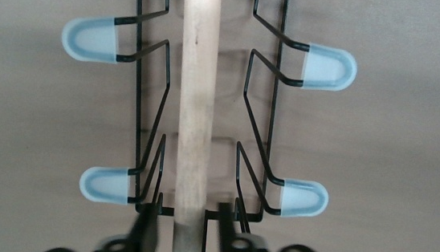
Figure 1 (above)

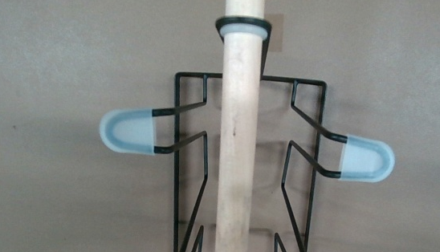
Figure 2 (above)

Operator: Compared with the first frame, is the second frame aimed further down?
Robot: no
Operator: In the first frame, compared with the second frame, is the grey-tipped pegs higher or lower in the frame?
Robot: higher
